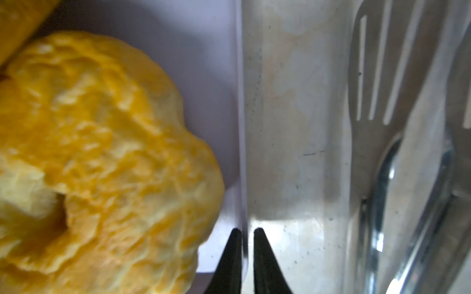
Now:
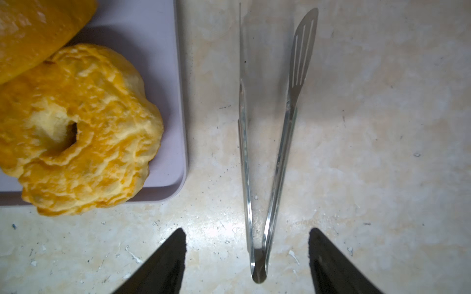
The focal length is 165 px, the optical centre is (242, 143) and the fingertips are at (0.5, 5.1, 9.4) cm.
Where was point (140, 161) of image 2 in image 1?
[188, 253]
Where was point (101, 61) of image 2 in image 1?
[102, 69]
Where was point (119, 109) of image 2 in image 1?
[146, 168]
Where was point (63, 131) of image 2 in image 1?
[50, 198]
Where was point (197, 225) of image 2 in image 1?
out of view
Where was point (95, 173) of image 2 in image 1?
[109, 286]
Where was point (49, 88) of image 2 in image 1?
[4, 131]
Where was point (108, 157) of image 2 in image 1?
[130, 258]
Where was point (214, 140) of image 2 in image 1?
[290, 204]
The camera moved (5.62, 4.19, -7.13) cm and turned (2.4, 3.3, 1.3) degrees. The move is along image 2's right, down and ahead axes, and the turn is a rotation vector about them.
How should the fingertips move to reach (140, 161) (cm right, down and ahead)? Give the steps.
Match in image 1: (188, 253)
Lens distortion: small
With the camera's turn undone = (188, 253) rotated by (-2.4, -3.3, -1.3) degrees = (178, 267)
Shift in y = 267 - 161 = 106 px
Pixels from centre = 267 - 143 = 124 px
Depth = (focal length · move down - pixels from centre · move ahead) / shift = (165 · 4.19 - 124 · (-7.13)) / 106 = (691.35 - (-884.12)) / 106 = 1575.47 / 106 = 14.9 cm
Right of the camera ≈ -9.3 cm
Down from the camera ≈ 1.5 cm
From the fingertips = (right, down, depth) - fingertips = (-9.3, 1.5, 14.9) - (0.5, 5.1, 9.4) = (-9.8, -3.6, 5.5) cm
Between the fingers? no
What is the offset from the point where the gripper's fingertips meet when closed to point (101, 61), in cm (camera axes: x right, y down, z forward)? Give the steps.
Match in image 1: (102, 69)
Lens distortion: small, but non-square pixels can throw off triangulation
Depth by eye ≈ 12.9 cm
Right of the camera ≈ -11.2 cm
Down from the camera ≈ -6.0 cm
From the fingertips = (right, down, depth) - fingertips = (-11.2, -6.0, 12.9) - (0.5, 5.1, 9.4) = (-11.7, -11.1, 3.5) cm
Between the fingers? no
